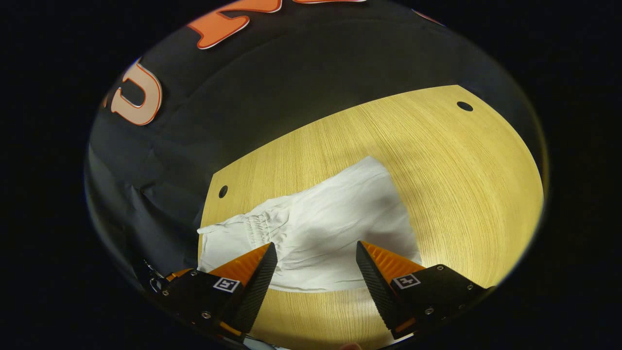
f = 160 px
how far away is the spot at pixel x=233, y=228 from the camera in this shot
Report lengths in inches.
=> about 15.9 inches
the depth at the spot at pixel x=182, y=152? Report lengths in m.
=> about 0.403 metres
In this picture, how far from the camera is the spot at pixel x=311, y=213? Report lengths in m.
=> about 0.277 metres
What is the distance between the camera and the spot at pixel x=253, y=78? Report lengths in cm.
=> about 27.4 centimetres
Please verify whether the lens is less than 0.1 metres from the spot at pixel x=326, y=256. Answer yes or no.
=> no
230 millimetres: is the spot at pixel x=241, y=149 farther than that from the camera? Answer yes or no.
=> yes
